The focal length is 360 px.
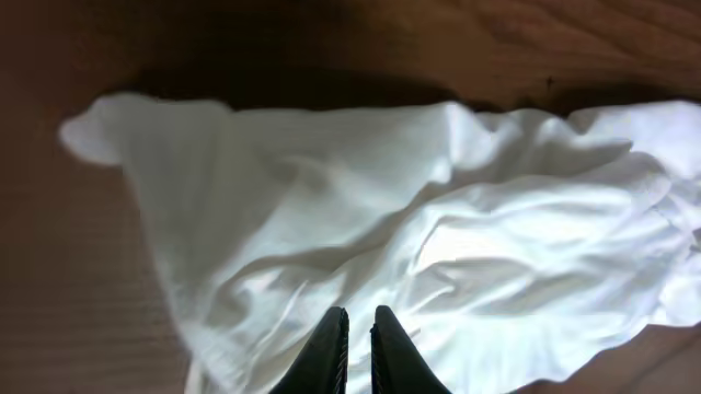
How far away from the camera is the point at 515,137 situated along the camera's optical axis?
0.560 ft

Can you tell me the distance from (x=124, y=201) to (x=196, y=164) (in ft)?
0.11

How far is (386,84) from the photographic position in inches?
6.44

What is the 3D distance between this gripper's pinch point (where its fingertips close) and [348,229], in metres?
0.06

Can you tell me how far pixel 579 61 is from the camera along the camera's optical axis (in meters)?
0.19

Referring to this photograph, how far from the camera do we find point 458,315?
166 millimetres

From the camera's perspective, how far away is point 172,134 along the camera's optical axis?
0.445 ft

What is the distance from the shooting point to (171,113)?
0.13 m

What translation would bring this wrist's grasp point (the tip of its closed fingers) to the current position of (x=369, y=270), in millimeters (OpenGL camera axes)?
(7, 4, -50)

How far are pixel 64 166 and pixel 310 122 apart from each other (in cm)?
9.4

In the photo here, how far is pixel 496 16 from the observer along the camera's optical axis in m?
0.17

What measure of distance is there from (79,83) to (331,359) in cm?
13.7

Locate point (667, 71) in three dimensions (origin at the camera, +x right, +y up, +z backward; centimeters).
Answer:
(19.0, 7.6, -21.3)

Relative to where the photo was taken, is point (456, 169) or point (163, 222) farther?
point (456, 169)

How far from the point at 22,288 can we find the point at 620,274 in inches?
10.82

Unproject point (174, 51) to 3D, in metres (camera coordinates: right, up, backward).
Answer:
(-0.070, 0.057, -0.137)

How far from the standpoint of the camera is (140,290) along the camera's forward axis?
147 millimetres

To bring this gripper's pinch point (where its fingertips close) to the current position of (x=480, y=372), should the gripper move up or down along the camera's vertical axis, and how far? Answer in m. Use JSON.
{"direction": "down", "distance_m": 0.058}

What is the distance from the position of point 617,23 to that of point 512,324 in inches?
6.93

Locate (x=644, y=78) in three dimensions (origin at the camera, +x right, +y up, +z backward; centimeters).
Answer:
(17.2, 7.1, -20.9)

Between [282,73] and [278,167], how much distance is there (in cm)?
4.1

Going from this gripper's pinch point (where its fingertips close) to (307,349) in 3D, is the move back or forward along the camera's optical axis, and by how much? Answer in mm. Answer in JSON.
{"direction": "back", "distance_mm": 27}

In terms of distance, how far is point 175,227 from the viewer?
13.9 centimetres
